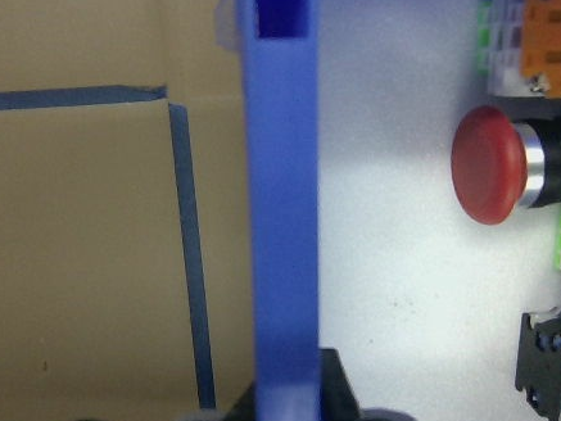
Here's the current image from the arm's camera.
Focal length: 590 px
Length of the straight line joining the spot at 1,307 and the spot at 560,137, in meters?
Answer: 0.313 meters.
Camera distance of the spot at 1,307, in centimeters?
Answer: 35.0 centimeters.
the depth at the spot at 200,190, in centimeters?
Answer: 33.5 centimeters.
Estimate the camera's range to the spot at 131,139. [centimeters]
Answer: 32.7 centimeters.
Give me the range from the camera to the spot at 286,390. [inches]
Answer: 4.6 inches.
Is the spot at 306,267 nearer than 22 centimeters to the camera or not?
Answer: Yep.
